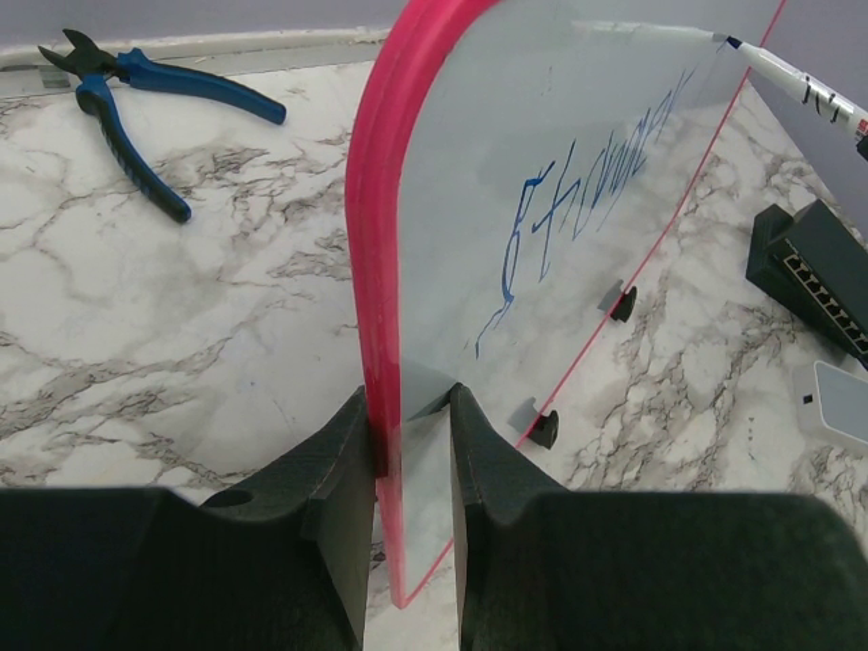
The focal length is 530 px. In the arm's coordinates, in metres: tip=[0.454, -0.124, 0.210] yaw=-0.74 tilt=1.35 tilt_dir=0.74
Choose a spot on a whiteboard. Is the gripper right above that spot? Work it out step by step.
Whiteboard: at (529, 148)
Spot straight below the gripper: (414, 399)
Gap right in the image ≈ 0.001 m
Gap up in the image ≈ 0.029 m
Image right, in the arm's axes = (cos(yaw), sin(yaw)) = (cos(-0.74), sin(-0.74)) = (0.738, -0.674)
Image up, in the arm's axes = (-sin(yaw), cos(yaw)) = (0.674, 0.738)
Move = gap right × image right + gap up × image up = 0.001 × (0.738, -0.674) + 0.029 × (0.674, 0.738) = (0.020, 0.021) m
Goal = tip + move = (0.454, -0.124) + (0.020, 0.021) = (0.474, -0.103) m
Distance to move = √(0.020² + 0.021²) = 0.029 m
Lined up (within 0.02 m)? 0.029 ≥ 0.02, so no
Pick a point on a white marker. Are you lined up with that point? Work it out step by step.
White marker: at (806, 88)
Spot straight below the gripper: (414, 399)
Gap right in the image ≈ 0.165 m
Gap up in the image ≈ 0.148 m
Image right, in the arm's axes = (cos(yaw), sin(yaw)) = (cos(-0.74), sin(-0.74)) = (0.738, -0.674)
Image up, in the arm's axes = (-sin(yaw), cos(yaw)) = (0.674, 0.738)
Move = gap right × image right + gap up × image up = 0.165 × (0.738, -0.674) + 0.148 × (0.674, 0.738) = (0.222, -0.002) m
Goal = tip + move = (0.454, -0.124) + (0.222, -0.002) = (0.676, -0.126) m
Distance to move = √(0.222² + (-0.002)²) = 0.222 m
Lined up (within 0.02 m)? 0.222 ≥ 0.02, so no
